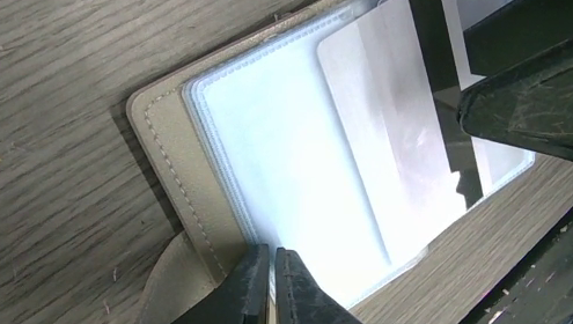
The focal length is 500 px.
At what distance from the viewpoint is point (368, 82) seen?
0.154m

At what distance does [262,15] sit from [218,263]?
0.070 meters

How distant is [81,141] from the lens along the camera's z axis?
11.9 cm

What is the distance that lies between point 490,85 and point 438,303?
0.119 metres

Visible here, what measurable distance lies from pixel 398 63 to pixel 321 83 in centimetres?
2.9

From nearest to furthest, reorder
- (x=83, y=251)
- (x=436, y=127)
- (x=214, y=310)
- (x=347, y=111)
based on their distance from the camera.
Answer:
(x=214, y=310), (x=83, y=251), (x=347, y=111), (x=436, y=127)

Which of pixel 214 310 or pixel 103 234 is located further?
pixel 103 234

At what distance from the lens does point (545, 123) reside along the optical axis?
0.130 m

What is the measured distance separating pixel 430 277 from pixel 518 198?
2.46 inches

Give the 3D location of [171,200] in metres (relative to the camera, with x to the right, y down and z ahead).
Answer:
(-0.031, 0.010, 0.132)

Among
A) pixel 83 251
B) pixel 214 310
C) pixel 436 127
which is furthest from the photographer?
pixel 436 127

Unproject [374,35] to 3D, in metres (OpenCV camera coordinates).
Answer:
(0.026, -0.037, 0.152)

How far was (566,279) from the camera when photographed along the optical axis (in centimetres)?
27.9

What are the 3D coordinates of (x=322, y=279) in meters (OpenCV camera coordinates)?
(0.012, 0.038, 0.160)

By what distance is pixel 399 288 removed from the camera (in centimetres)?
19.9

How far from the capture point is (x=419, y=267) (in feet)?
0.667

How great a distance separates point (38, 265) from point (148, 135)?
0.135ft

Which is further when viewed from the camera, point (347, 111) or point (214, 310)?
point (347, 111)

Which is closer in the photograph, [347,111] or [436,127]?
[347,111]

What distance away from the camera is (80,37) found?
11.5 cm

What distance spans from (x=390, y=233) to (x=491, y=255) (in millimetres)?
87

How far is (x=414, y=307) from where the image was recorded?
20.7cm

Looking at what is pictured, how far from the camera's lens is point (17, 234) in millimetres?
115
